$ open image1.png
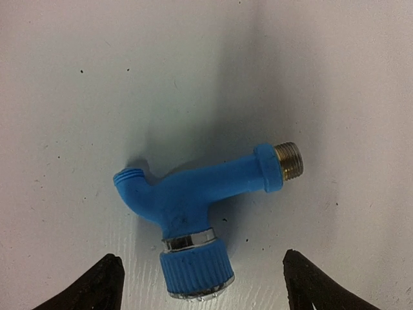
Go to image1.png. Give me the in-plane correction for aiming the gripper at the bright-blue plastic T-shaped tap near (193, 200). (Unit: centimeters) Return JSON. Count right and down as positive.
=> {"right_cm": -0.6, "down_cm": -1.6}
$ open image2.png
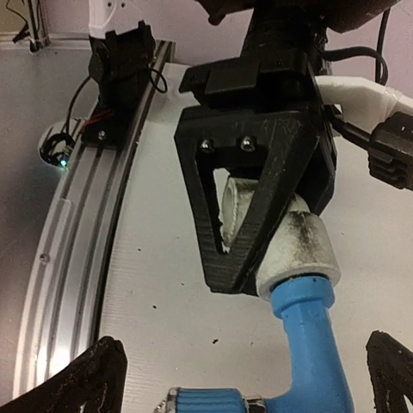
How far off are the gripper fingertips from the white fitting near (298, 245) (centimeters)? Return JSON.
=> {"estimate_cm": 4.6}
